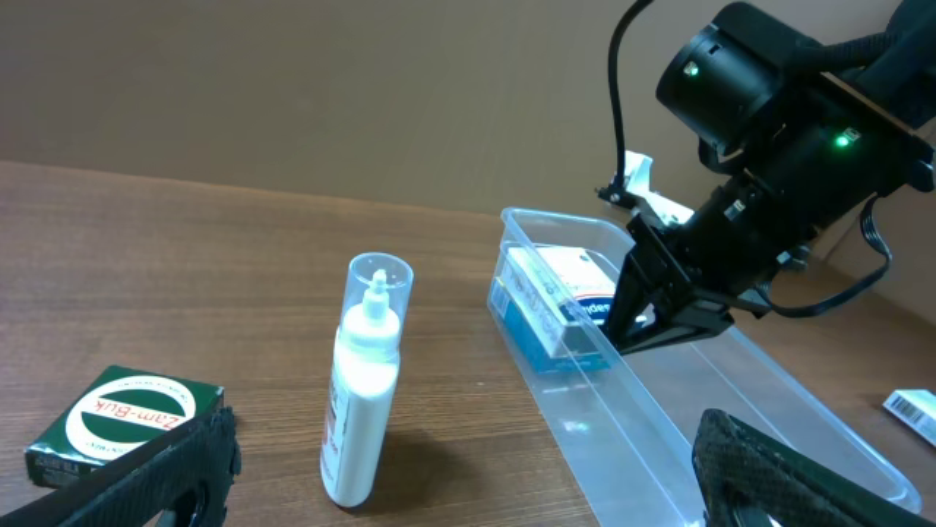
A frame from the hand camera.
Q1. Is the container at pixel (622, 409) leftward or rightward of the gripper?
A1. Right, that's it.

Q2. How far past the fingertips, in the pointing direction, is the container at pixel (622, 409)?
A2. The container at pixel (622, 409) is 5.4 in ahead.

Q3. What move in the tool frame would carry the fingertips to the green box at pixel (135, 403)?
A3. You'd move 7.1 in to the left, 4.2 in down and 4.9 in forward.

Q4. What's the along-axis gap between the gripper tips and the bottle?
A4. Around 4.0 in to go.

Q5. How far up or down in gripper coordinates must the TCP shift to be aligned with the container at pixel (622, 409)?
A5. In the tool frame, the vertical correction needed to align with the container at pixel (622, 409) is 4.8 in down.

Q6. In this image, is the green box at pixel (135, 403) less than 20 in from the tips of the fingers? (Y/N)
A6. Y

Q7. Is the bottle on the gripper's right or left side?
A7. That's left.

